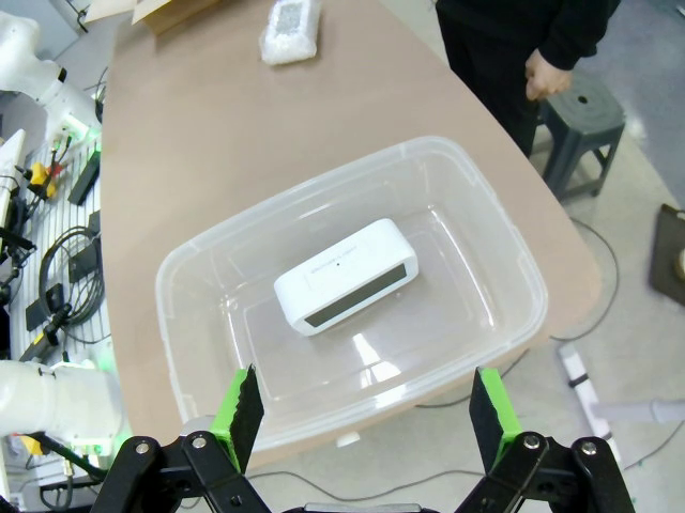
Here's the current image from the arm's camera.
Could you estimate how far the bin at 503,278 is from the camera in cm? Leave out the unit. 34.6
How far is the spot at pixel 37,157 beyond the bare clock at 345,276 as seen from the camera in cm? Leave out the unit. 59.0
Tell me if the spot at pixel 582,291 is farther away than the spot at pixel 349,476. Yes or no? No
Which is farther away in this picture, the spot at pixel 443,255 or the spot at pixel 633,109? spot at pixel 633,109
